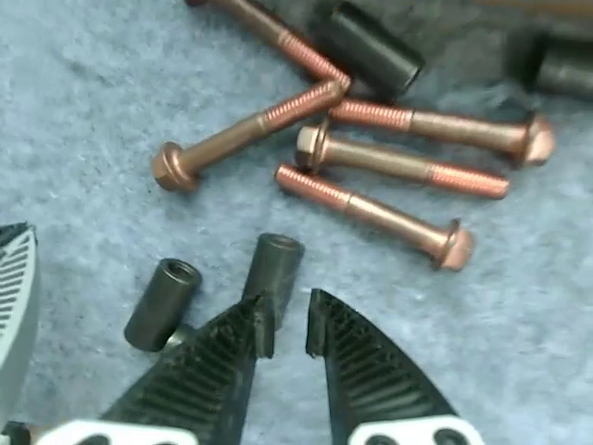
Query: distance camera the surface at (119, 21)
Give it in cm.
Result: 16.5 cm.
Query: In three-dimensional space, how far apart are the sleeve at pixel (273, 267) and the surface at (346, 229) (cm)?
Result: Around 3.1 cm.
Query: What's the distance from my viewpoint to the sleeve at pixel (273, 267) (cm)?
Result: About 15.3 cm.
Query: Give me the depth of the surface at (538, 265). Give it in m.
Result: Approximately 0.151 m.
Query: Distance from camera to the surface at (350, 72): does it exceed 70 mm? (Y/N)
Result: Y
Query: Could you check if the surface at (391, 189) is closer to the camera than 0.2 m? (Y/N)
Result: Y
